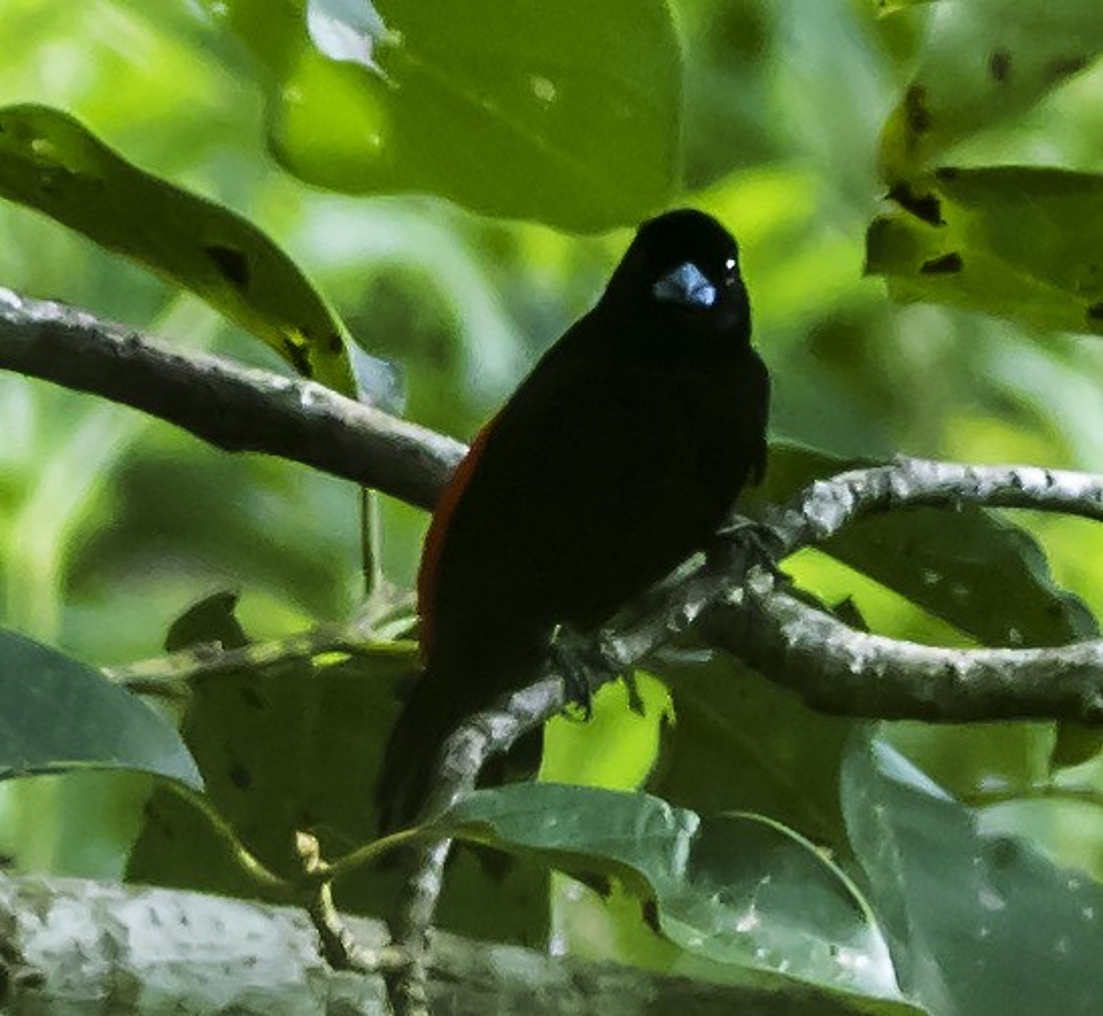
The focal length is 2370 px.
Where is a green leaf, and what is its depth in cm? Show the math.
Location: (698, 877)
Endpoints: (476, 793), (884, 950)
Size in pixels = √((884 − 476)² + (950 − 793)²) = 437 px
Actual size ≈ 7.9 cm
Depth = focal length × actual size / size in pixels = 2370 × 7.9 / 437 = 42.8 cm
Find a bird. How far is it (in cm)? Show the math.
Location: (583, 486)
Endpoints: (378, 801), (734, 244)
Size in pixels = √((734 − 378)² + (801 − 244)²) = 661 px
Actual size ≈ 15.9 cm
Depth = focal length × actual size / size in pixels = 2370 × 15.9 / 661 = 57.0 cm
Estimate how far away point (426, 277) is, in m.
0.723
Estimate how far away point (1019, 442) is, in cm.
76.3
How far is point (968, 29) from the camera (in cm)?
56.0
